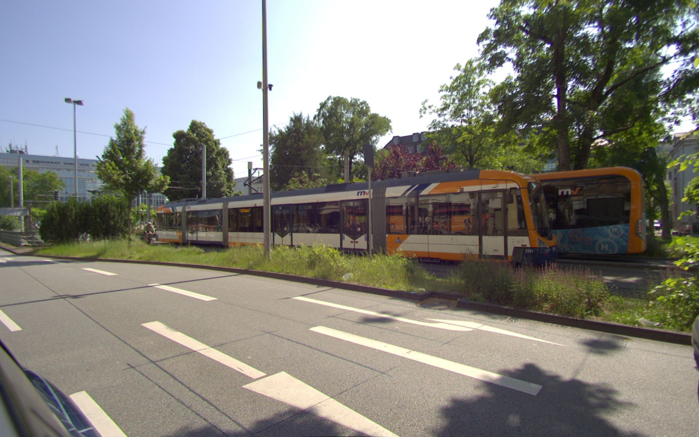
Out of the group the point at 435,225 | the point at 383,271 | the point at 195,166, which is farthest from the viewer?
the point at 195,166

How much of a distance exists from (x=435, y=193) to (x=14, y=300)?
38.5ft

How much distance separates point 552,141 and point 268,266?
65.7 ft

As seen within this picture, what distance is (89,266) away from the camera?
577 inches

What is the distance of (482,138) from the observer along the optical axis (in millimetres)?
36729

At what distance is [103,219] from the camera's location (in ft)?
73.3

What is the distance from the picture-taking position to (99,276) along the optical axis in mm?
11197

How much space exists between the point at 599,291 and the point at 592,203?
8673 millimetres

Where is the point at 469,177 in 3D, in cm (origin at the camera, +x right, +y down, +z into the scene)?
(428, -132, 1236)

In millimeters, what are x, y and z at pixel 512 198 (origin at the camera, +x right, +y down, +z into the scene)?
(5264, -569, 11327)

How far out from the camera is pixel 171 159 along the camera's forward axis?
1888 inches

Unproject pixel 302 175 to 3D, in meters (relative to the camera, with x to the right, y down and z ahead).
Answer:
(-3.77, -3.66, 33.09)

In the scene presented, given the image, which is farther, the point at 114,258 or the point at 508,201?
the point at 114,258

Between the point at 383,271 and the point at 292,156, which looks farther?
the point at 292,156

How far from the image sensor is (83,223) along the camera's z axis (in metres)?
21.8

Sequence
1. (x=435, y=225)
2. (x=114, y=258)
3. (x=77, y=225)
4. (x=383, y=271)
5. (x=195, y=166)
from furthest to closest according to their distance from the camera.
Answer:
1. (x=195, y=166)
2. (x=77, y=225)
3. (x=114, y=258)
4. (x=435, y=225)
5. (x=383, y=271)

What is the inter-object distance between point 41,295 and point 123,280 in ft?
7.45

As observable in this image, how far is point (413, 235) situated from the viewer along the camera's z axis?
1372 cm

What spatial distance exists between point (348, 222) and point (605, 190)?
981cm

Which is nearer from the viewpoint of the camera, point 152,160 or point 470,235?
point 470,235

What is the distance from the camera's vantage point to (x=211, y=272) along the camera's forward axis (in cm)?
1180

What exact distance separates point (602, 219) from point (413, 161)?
1661cm

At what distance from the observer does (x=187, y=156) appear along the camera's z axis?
49005mm
